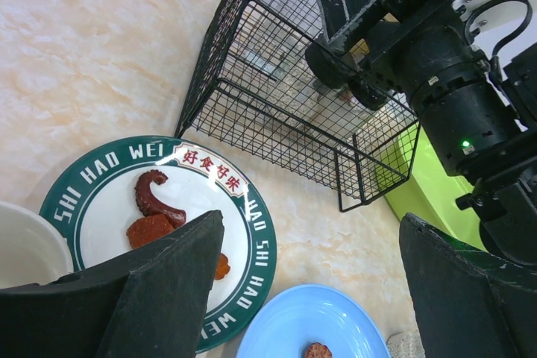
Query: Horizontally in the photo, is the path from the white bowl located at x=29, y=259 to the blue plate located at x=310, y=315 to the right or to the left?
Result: Right
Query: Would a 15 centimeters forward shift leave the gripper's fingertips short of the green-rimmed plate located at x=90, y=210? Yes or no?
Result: No
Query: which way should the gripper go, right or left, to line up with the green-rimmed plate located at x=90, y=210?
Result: Left
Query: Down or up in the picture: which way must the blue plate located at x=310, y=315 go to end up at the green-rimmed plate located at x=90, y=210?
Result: Up
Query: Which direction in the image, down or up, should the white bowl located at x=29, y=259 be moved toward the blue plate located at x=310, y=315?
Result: Down
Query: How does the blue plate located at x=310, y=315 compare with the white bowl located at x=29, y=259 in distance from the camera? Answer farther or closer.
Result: Farther
